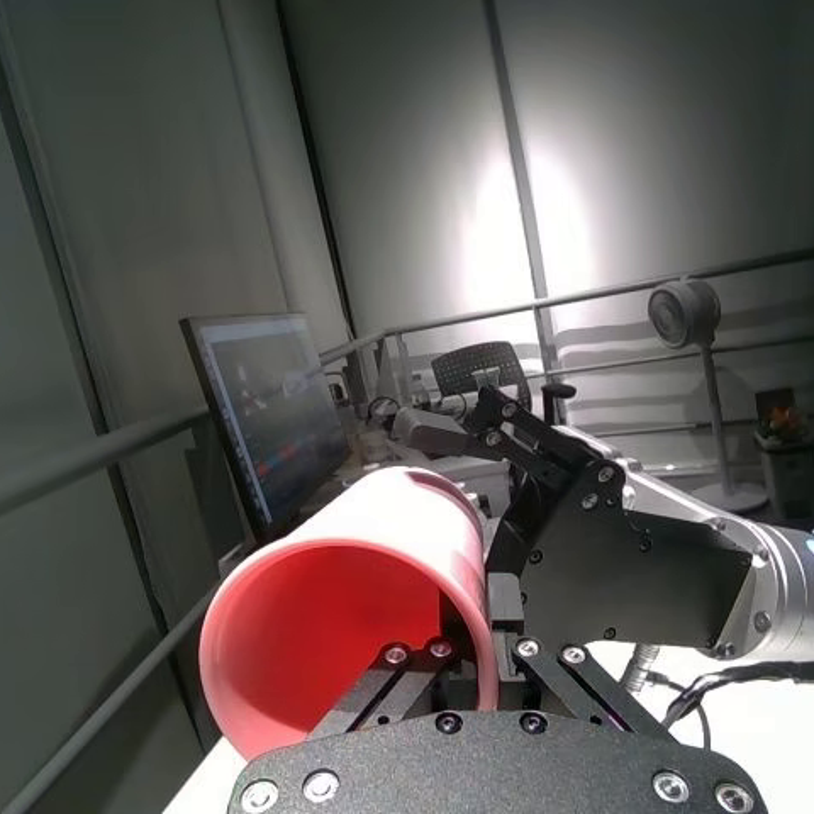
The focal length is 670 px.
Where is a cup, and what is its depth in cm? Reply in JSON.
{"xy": [348, 594], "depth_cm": 21.2}
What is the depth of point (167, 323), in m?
1.631
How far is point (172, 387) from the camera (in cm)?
159.7
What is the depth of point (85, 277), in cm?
134.3
